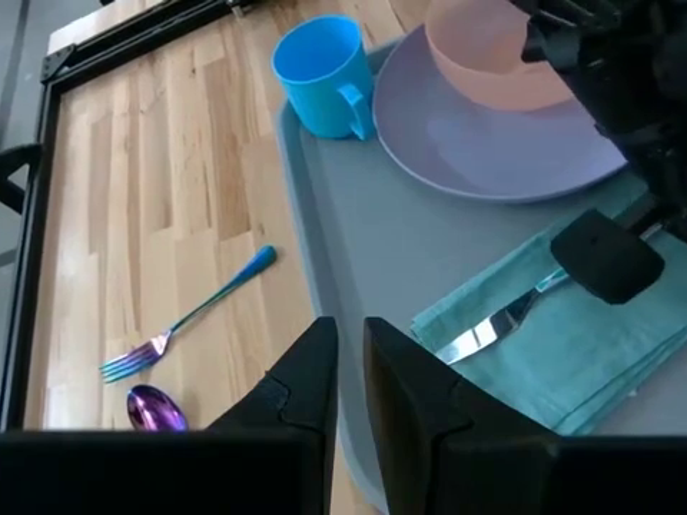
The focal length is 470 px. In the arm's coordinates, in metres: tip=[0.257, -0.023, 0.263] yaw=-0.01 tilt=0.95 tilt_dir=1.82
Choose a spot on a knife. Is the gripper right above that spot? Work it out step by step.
Knife: at (483, 336)
Where the gripper would land: (458, 477)
Gap right in the picture ≈ 0.034 m
Gap up in the picture ≈ 0.094 m
Picture right, in the arm's axes = (cos(yaw), sin(yaw)) = (cos(-0.01), sin(-0.01)) = (1.000, -0.010)
Picture up, in the arm's axes = (-sin(yaw), cos(yaw)) = (0.010, 1.000)
Move = gap right · picture right + gap up · picture up = 0.034 · (1.000, -0.010) + 0.094 · (0.010, 1.000) = (0.035, 0.094) m
Target = tip + move = (0.257, -0.023) + (0.035, 0.094) = (0.292, 0.071) m
Length of the move = √(0.035² + 0.094²) = 0.100 m
Lined up (within 0.02 m)? 0.100 ≥ 0.02, so no
